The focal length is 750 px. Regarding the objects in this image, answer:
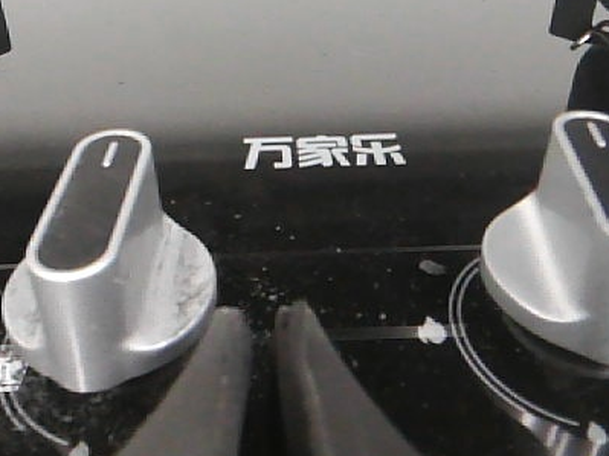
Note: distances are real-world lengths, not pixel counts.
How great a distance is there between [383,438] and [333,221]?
0.121m

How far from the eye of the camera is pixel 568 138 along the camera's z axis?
0.504ft

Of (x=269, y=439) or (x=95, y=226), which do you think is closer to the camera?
(x=269, y=439)

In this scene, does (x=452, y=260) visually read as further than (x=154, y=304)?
Yes

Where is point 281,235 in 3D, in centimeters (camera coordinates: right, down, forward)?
(-0.6, 0.2, 19.5)

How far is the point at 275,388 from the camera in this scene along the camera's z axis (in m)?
0.104

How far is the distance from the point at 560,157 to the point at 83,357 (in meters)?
0.099

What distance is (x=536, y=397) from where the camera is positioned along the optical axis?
159 millimetres

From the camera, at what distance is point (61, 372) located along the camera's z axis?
13.9 centimetres

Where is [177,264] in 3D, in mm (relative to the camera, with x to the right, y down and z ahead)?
(-26, 7, 154)

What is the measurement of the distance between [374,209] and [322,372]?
11.4 cm

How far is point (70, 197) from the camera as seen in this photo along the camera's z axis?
14.0 cm

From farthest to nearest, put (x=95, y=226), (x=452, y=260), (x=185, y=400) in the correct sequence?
(x=452, y=260)
(x=95, y=226)
(x=185, y=400)

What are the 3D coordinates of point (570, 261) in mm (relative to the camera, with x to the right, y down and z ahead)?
(50, 6, 148)

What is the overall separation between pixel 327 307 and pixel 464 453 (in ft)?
0.144

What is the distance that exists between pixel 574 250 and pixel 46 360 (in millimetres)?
100

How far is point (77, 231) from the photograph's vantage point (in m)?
0.133

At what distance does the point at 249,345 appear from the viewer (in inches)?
3.92

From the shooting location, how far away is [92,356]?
135 mm

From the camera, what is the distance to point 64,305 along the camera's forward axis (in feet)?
0.418

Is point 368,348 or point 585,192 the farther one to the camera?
point 368,348

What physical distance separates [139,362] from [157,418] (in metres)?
0.060

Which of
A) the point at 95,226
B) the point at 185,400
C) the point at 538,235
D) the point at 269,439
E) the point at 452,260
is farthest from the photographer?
the point at 452,260
